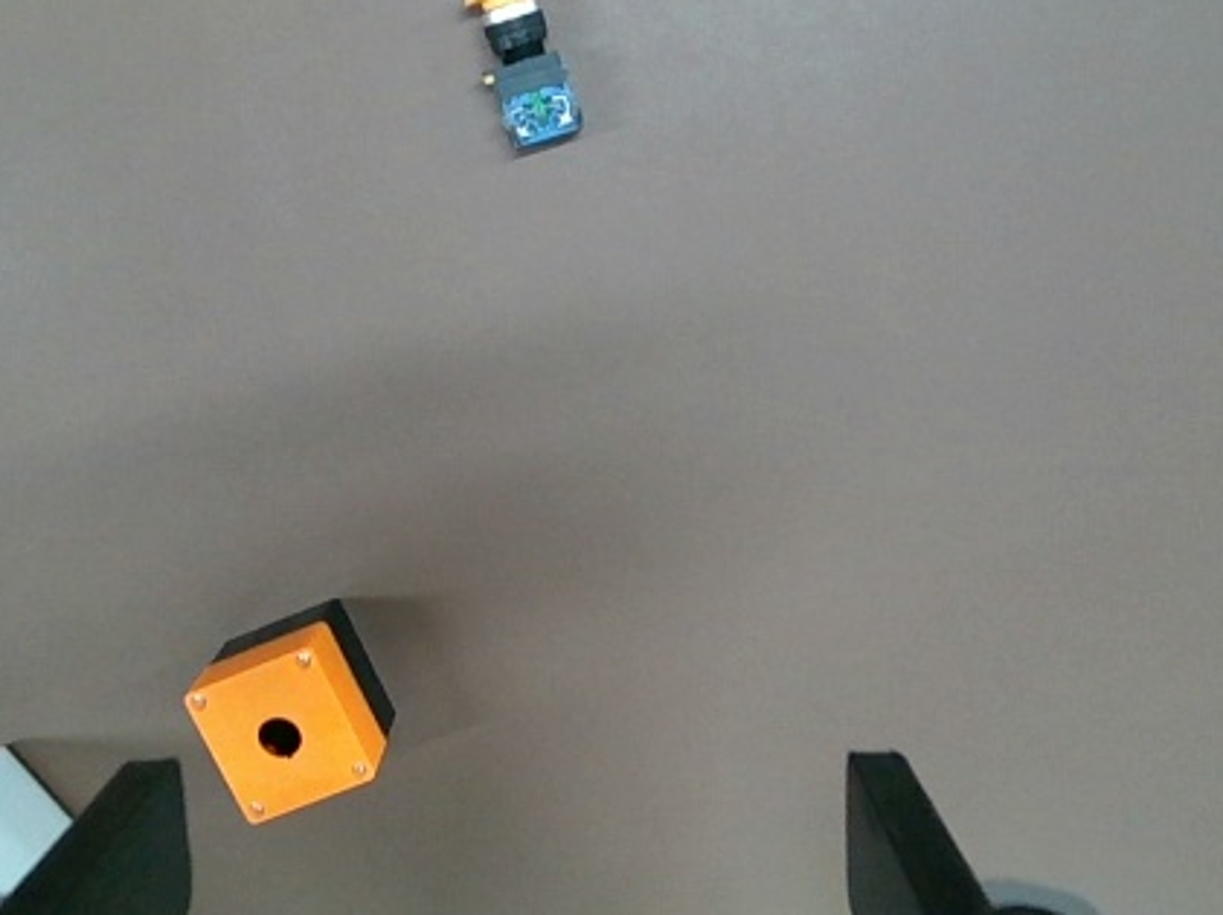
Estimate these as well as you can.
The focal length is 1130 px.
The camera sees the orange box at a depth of 0.550 metres.
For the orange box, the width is 0.089 metres.
